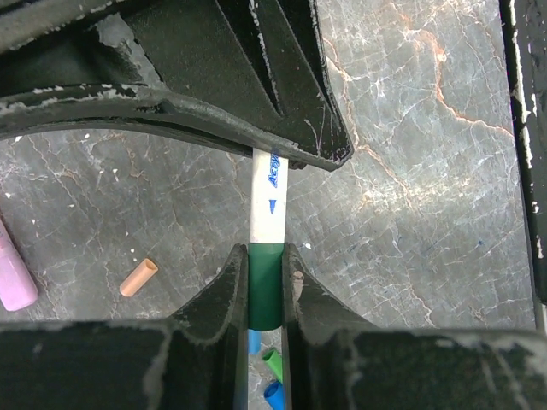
Q1. Does the camera see the point at (317, 61) at a greater distance than the point at (275, 368)? True or false?
A1. false

Q2. Find the distance between the point at (28, 250) and the point at (275, 368). Report lengths in inches. Round it. Tell me briefly.
A2. I'd say 8 inches.

Q3. What's the depth to the point at (316, 249) (inches)? Round it. Tell me briefly.
A3. The depth is 11 inches.

Q4. What's the additional depth of the point at (28, 250) compared with the point at (98, 69) (inches)? Round it. Tell me briefly.
A4. My estimate is 8 inches.

Q5. distance camera the point at (416, 43)
Report lengths in inches. Round it. Tell me briefly.
A5. Around 10 inches.

Q6. Tell me if the point at (241, 360) is nearer to the camera than 2.2 inches. True or false?
A6. false

